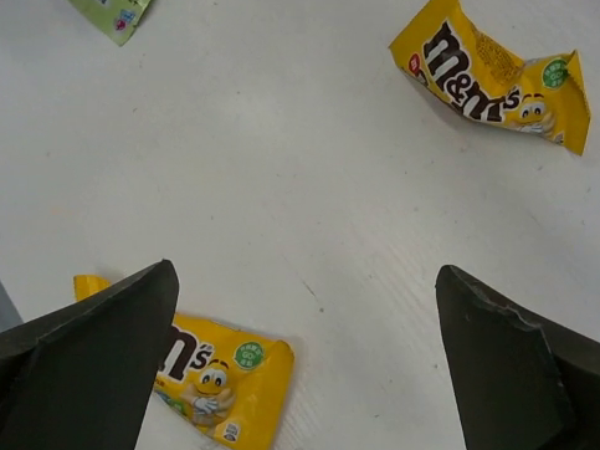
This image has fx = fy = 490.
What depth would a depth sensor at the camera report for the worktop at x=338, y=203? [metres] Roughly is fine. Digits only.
0.30
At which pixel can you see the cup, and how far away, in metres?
cup not visible
